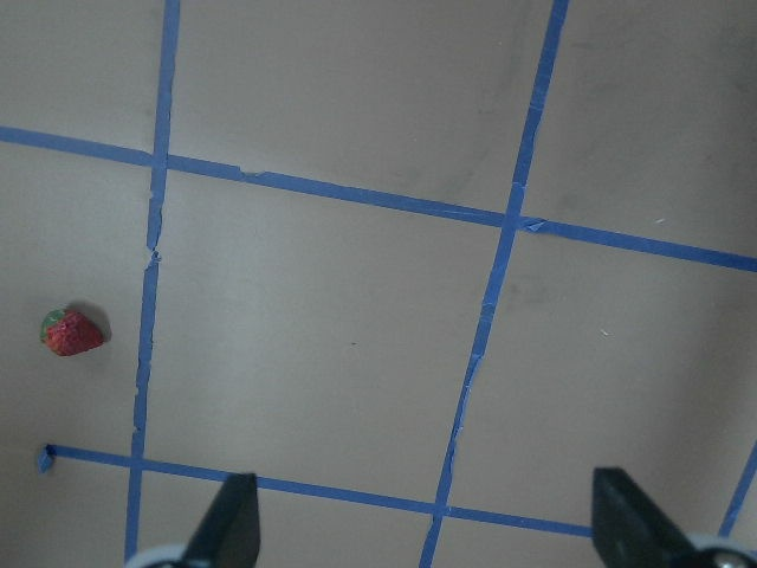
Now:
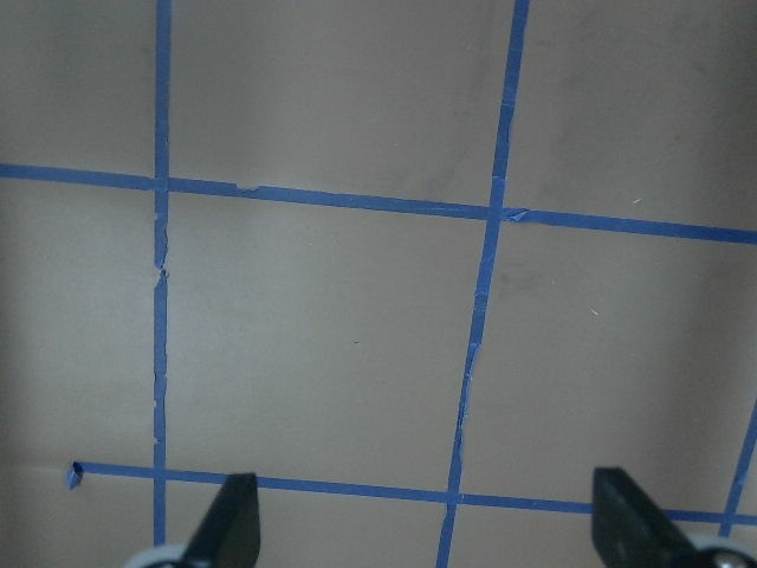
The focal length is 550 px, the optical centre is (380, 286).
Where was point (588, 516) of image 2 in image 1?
[576, 538]
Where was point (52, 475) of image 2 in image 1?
[24, 456]
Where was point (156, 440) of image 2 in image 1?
[136, 429]
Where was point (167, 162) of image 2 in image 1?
[167, 138]
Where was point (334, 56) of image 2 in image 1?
[356, 39]
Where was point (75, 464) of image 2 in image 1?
[48, 446]
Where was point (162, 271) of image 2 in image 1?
[154, 253]
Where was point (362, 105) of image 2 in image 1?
[381, 95]
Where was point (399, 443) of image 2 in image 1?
[389, 450]
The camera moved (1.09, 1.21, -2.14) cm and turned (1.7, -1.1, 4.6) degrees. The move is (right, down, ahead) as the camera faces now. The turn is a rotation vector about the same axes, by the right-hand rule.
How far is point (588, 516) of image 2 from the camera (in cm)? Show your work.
Same point in image 1: (576, 538)
Lens distortion: small
Without the rotation = (576, 538) rotated by (-1.7, 1.1, -4.6) degrees = (612, 543)
Disparity in y = 543 - 516 = 27 px
Pixels from centre = 543 - 286 = 257 px
Depth = (focal length * move down - pixels from centre * move ahead) / disparity = (550 * 1.21 - 257 * (-2.14)) / 27 = (665.5 - (-549.98)) / 27 = 1215.48 / 27 = 45.0 cm
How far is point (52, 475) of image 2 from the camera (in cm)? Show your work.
Same point in image 1: (24, 456)
Lens distortion: small
Without the rotation = (24, 456) rotated by (-1.7, 1.1, -4.6) degrees = (51, 500)
Disparity in y = 500 - 475 = 25 px
Pixels from centre = 500 - 286 = 214 px
Depth = (focal length * move down - pixels from centre * move ahead) / disparity = (550 * 1.21 - 214 * (-2.14)) / 25 = (665.5 - (-457.96)) / 25 = 1123.46 / 25 = 44.9 cm
